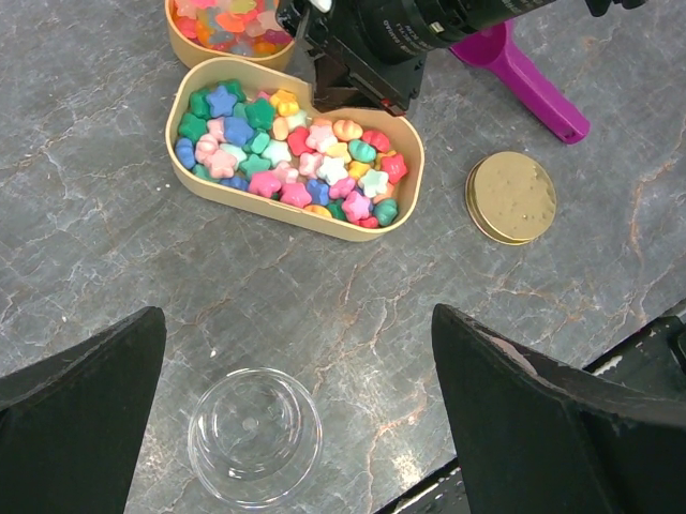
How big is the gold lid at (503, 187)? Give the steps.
Physical span ≈ 8.0 cm
Edges: (487, 159), (534, 238)
Apparent span = √((534 - 487)² + (238 - 159)²) = 92 px
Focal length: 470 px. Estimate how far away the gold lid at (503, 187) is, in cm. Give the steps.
Distance from the camera = focal length × physical span / apparent span = 470 × 8.0 / 92 = 40.9 cm
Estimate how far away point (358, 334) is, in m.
0.364
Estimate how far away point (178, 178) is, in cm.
35.8
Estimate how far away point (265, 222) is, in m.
0.365
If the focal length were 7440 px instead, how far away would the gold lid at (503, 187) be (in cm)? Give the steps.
Distance from the camera = focal length × physical span / apparent span = 7440 × 8.0 / 92 = 647.0 cm
